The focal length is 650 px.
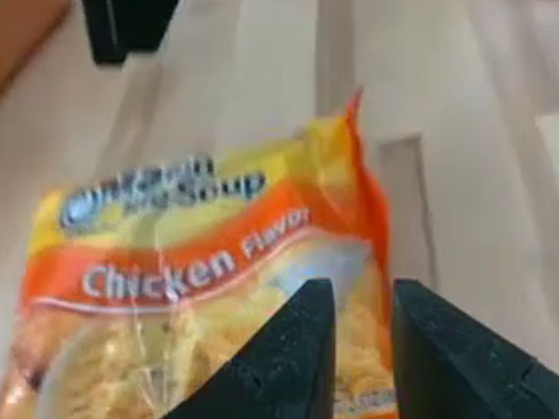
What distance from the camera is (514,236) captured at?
207 millimetres

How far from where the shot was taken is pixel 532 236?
20.5 centimetres

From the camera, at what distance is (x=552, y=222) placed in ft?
0.677

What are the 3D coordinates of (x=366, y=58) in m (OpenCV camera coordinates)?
(0.040, -0.069, 0.291)

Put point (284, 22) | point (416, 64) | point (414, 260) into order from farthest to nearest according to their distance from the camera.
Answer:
point (284, 22)
point (416, 64)
point (414, 260)

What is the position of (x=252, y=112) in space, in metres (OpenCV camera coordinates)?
(-0.012, -0.043, 0.289)

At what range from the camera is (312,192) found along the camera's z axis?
189 mm

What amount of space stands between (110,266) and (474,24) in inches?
7.61

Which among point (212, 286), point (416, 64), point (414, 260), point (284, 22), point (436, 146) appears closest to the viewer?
point (212, 286)

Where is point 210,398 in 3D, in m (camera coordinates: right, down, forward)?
(-0.007, 0.019, 0.066)

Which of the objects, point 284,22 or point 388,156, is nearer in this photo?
point 388,156

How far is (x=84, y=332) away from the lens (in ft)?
0.598

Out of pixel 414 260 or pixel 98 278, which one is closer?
pixel 98 278

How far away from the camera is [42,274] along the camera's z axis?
7.81 inches

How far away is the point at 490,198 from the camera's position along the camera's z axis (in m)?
0.220

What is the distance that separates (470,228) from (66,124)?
0.209 meters

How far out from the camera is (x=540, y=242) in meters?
0.203

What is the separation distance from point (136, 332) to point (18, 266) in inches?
4.35

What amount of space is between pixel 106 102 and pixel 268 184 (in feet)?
0.552

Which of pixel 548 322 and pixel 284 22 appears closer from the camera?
pixel 548 322

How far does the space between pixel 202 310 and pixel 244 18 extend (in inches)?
8.31

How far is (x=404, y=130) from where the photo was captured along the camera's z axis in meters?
0.254

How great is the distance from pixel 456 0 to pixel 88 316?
0.221 metres
